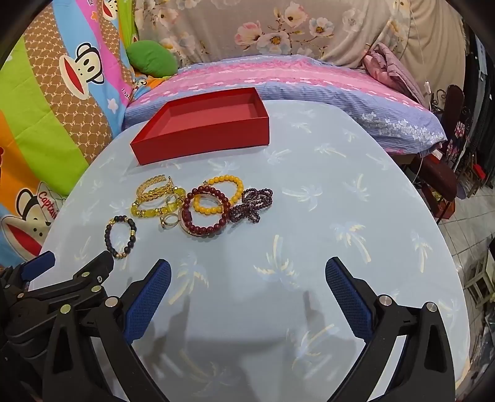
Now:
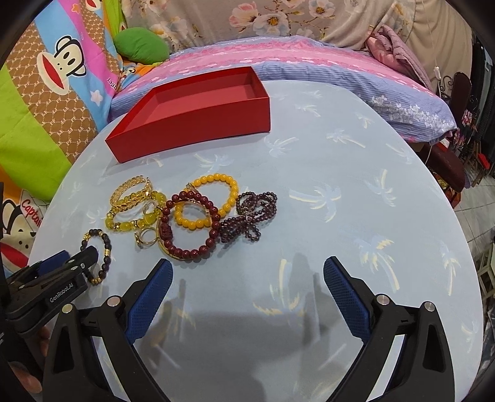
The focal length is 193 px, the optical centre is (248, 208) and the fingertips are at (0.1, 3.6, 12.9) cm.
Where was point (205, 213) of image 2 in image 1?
[218, 203]
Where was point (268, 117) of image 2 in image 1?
[268, 132]
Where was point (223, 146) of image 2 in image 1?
[230, 155]
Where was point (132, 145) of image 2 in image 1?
[154, 150]
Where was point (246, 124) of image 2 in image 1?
[249, 138]
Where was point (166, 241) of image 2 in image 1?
[187, 222]
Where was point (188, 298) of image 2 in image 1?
[202, 264]
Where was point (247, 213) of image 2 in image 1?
[251, 201]
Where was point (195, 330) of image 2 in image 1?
[206, 289]
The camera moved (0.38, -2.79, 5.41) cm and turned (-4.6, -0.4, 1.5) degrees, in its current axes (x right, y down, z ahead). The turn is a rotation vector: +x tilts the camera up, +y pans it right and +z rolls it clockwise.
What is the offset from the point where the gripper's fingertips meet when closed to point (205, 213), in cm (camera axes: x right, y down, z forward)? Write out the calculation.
Same point in image 1: (218, 203)
Lens distortion: small
Without the rotation = (218, 203) rotated by (4.6, 0.4, -1.5) degrees = (219, 188)
Parallax in y = 188 - 213 = -25 px
Pixels from centre = 188 - 208 = -20 px
Depth = (focal length · move down - pixels from centre · move ahead) / parallax = (193 · (-2.79) - (-20) · 5.41) / (-25) = (-538.47 - (-108.2)) / (-25) = -430.27 / (-25) = 17.2 cm
Right of the camera = (x - centre x) · depth / focal length = (205 - 248) · 17.2 / 193 = -3.8 cm
Down from the camera = (y - centre y) · depth / focal length = (213 - 208) · 17.2 / 193 = 0.4 cm
Offset = (right, down, depth) - fingertips = (-3.8, 0.4, 17.2) - (0.1, 3.6, 12.9) = (-3.9, -3.2, 4.3) cm
Between the fingers? no
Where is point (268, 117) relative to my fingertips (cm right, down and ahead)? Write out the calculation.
Same point in image 1: (268, 132)
Lens distortion: small
Without the rotation = (268, 132) rotated by (4.6, 0.4, -1.5) degrees = (268, 113)
Parallax in y = 113 - 117 = -4 px, too small to triangulate
Depth by eye ≈ 22.3 cm
Right of the camera ≈ 2.6 cm
Down from the camera ≈ -11.5 cm
Offset = (right, down, depth) - fingertips = (2.6, -11.5, 22.3) - (0.1, 3.6, 12.9) = (2.5, -15.1, 9.4) cm
Between the fingers? no
